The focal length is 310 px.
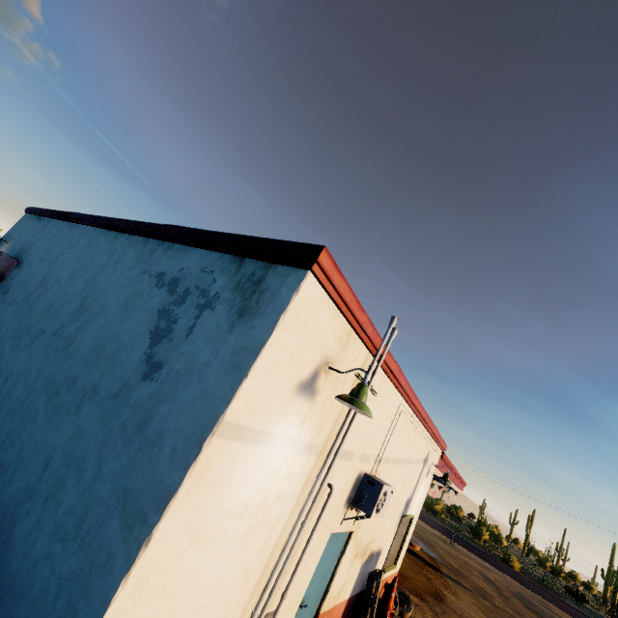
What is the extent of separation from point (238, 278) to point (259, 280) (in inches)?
12.4

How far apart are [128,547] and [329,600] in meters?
5.15

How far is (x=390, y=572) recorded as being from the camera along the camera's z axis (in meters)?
9.17

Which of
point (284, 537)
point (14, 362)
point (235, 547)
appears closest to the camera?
point (235, 547)

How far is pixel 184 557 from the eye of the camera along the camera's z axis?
265cm

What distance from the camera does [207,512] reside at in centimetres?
273

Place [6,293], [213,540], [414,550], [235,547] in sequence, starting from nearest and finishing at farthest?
[213,540] < [235,547] < [6,293] < [414,550]

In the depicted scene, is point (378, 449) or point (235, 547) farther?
point (378, 449)

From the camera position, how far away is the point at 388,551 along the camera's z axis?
27.4 feet

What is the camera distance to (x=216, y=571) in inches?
119

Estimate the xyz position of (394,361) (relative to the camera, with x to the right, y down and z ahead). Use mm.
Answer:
(1429, 880, 5168)

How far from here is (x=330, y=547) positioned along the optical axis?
17.4 feet

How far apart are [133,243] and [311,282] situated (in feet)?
12.8

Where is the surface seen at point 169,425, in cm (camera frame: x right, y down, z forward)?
(-128, 107, 283)

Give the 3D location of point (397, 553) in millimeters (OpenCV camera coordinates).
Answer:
(2730, 7563, 9547)

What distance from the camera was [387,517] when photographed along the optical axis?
7.47 m

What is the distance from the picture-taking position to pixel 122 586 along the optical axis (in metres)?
2.24

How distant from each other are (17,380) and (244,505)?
4.13 meters

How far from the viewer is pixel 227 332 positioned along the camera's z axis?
312 centimetres

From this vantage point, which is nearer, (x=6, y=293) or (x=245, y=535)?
(x=245, y=535)

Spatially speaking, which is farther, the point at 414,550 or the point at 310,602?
the point at 414,550

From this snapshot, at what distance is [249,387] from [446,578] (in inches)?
783

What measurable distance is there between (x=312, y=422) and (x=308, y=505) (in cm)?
111
